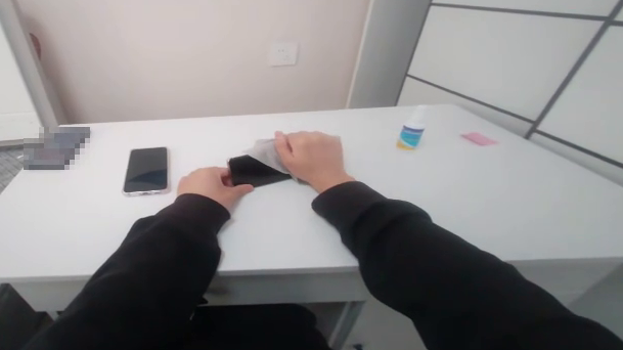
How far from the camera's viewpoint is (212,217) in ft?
1.321

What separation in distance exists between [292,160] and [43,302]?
0.419 metres

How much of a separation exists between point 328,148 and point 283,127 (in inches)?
5.43

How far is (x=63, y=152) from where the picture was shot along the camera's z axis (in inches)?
20.31

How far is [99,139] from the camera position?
57.0 cm

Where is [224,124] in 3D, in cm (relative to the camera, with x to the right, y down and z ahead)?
(-15.7, -12.4, 61.7)

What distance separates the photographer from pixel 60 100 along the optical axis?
791mm

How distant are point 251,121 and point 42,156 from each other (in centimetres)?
41.7

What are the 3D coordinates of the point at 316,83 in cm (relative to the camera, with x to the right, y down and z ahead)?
(3.1, -41.1, 114.4)

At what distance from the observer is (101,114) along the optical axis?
90.0 cm

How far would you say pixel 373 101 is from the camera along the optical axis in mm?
1163

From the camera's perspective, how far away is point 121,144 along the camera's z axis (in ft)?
1.823

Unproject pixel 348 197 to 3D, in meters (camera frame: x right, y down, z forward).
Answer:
(0.040, 0.034, 0.462)

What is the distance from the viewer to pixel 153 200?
0.450m

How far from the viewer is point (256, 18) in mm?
875
